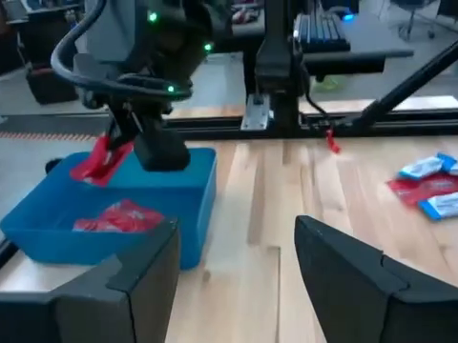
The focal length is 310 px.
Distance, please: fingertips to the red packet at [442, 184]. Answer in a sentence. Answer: The distance from the fingertips to the red packet at [442, 184] is 436 mm.
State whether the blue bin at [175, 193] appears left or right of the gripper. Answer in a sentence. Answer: Relative to my fingers, the blue bin is on my left.
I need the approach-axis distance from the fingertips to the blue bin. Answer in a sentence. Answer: The approach-axis offset between the TCP and the blue bin is 358 mm.
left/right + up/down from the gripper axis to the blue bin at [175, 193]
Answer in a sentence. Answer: The gripper should go 68 mm to the left and 143 mm down.
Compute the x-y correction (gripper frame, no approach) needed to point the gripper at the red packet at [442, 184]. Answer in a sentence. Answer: The gripper should go 306 mm to the right and 100 mm down.
